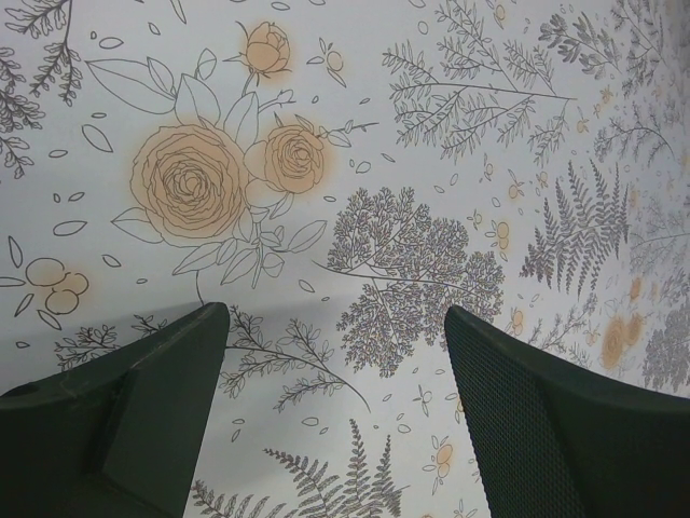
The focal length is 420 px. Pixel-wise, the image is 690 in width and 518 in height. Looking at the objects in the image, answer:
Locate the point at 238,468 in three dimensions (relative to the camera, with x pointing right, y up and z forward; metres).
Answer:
(-0.038, -0.080, 0.164)

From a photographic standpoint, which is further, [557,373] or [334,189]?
[334,189]

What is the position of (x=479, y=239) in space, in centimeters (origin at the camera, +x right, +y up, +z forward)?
(7.9, 1.3, 23.4)

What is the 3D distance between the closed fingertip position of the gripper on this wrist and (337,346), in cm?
4.1

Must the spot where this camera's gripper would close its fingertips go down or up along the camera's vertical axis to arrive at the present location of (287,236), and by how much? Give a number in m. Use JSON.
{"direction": "up", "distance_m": 0.028}

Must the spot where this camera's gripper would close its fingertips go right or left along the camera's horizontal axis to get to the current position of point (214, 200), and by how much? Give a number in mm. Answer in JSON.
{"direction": "left", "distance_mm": 41}

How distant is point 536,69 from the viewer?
0.25 m

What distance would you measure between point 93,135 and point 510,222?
0.707 ft

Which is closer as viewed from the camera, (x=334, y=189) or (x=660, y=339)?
(x=334, y=189)

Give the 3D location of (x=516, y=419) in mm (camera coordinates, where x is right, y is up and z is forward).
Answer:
(39, -33, 90)

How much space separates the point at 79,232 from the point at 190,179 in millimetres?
37

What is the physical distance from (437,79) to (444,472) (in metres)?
0.21

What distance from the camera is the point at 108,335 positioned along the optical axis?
0.434 ft

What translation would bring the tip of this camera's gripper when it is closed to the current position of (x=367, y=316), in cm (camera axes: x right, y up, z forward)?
(1.5, -0.6, 4.4)

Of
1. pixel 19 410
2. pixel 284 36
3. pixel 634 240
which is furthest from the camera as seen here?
pixel 634 240

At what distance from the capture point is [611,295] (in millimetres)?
341

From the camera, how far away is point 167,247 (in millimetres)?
140

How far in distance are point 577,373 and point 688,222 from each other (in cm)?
46.9

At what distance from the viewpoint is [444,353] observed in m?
0.23

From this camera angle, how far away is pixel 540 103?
255 mm

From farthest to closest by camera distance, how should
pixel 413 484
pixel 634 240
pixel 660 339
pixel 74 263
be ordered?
pixel 660 339, pixel 634 240, pixel 413 484, pixel 74 263

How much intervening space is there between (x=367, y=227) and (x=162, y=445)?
0.12 m

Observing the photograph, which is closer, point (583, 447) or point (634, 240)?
point (583, 447)

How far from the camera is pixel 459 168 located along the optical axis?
8.60 inches

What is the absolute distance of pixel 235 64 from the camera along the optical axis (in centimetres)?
14.6

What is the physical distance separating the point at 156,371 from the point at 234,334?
0.06 meters

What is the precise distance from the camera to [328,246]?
0.18 metres
